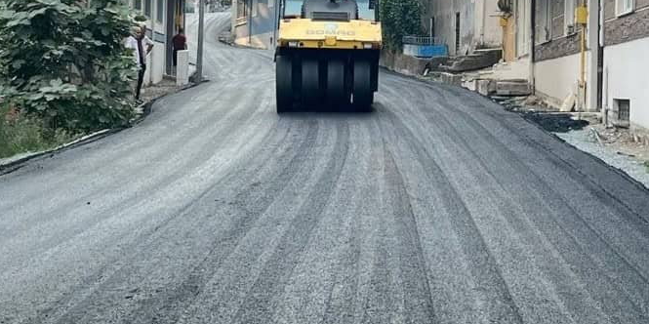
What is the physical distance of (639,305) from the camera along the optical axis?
312 inches

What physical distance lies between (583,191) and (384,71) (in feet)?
100

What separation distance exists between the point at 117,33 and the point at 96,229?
11165 millimetres

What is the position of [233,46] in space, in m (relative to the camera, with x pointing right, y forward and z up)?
(-5.24, 69.88, 6.69)

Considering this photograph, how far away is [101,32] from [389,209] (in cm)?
1090

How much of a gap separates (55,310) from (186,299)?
865 mm

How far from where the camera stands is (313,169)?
1555cm

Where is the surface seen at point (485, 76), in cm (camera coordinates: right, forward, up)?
(460, 3430, 244)

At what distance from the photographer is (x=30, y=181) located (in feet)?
48.5

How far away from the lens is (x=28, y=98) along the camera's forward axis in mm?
20779

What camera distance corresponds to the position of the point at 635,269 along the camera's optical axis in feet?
30.0

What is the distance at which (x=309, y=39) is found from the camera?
24174 mm

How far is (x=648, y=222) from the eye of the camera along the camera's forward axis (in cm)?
1137

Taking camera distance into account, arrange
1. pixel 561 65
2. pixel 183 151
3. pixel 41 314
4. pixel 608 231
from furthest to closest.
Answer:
pixel 561 65, pixel 183 151, pixel 608 231, pixel 41 314

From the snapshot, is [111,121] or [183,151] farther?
[111,121]

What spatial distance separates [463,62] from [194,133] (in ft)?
61.1

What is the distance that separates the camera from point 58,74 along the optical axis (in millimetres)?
21341

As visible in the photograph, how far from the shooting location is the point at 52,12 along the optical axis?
21129mm

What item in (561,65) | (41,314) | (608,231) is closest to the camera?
(41,314)

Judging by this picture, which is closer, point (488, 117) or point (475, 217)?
point (475, 217)

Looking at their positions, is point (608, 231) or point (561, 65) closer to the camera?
point (608, 231)

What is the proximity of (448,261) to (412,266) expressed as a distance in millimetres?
400

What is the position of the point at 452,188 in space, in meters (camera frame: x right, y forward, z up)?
(1.44, 13.62, -0.30)
